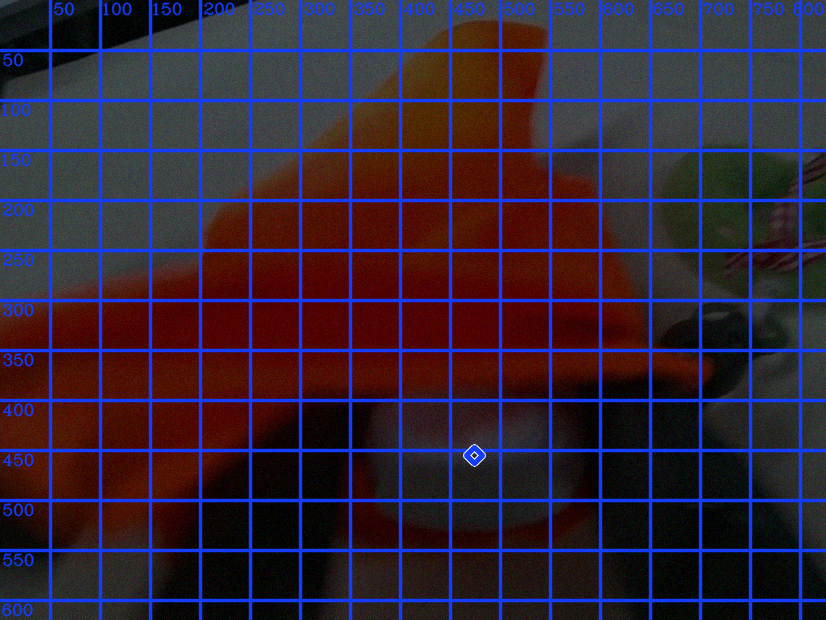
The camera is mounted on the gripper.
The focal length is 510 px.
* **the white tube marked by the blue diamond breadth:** 3.2 cm
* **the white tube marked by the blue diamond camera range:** 7.1 cm
